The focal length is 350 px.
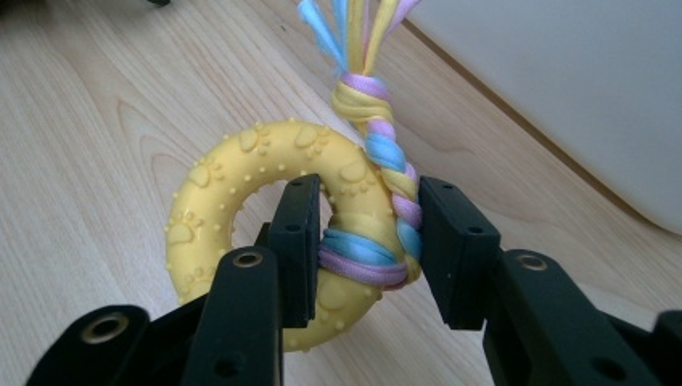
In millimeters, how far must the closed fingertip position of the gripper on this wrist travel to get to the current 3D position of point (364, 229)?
29

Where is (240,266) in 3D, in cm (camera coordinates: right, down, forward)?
(-1.8, 1.4, 6.4)

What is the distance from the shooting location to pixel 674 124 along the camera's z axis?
0.127m

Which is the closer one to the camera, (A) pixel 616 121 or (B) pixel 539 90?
(A) pixel 616 121

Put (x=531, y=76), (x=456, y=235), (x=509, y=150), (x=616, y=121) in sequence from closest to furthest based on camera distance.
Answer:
1. (x=456, y=235)
2. (x=616, y=121)
3. (x=531, y=76)
4. (x=509, y=150)

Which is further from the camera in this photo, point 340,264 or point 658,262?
point 658,262

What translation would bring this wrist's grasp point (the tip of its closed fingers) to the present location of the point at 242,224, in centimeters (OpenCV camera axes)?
(-5.6, 0.9, 5.7)

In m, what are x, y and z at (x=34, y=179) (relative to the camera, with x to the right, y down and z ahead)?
(-0.161, -0.007, 0.182)

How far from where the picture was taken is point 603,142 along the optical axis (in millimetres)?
154

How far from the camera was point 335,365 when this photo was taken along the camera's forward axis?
0.144m

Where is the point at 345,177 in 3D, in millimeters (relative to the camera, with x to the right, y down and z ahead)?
(1, -4, 87)

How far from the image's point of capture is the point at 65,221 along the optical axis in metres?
0.172

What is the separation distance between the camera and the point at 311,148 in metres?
0.090

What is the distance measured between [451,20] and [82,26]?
9.17 inches

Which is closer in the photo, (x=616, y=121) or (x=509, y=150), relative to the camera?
(x=616, y=121)

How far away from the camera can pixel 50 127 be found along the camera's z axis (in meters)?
0.195

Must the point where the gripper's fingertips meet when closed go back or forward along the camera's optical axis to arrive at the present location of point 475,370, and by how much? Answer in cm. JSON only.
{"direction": "forward", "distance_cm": 3.0}

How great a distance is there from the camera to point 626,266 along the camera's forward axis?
15.8cm

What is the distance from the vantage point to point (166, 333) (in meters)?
0.062

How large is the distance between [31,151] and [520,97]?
261mm

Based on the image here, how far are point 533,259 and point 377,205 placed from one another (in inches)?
1.39

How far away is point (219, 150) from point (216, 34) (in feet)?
0.547

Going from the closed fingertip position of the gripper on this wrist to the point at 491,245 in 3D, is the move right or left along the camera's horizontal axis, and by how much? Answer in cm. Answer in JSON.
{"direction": "right", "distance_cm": 2.1}

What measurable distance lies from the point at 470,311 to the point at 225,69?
0.194 metres

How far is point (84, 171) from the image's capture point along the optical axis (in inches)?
7.23

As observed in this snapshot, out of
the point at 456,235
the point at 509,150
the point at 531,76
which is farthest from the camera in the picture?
the point at 509,150

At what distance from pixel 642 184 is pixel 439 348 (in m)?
0.113
